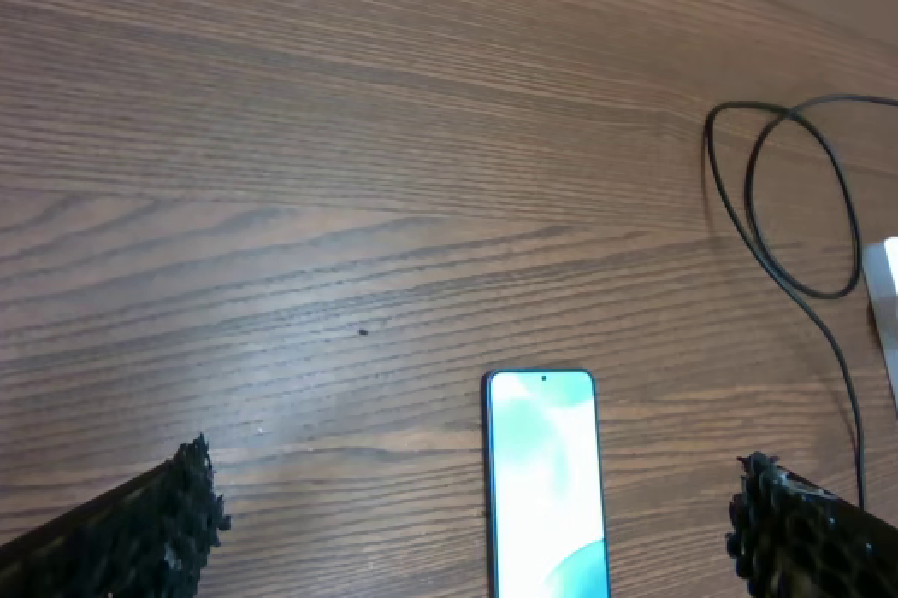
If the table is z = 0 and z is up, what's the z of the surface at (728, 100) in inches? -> Its height is 0.0 inches.
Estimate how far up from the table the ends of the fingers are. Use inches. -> The drop is 7.8 inches.
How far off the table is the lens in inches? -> The camera is at 11.3 inches.
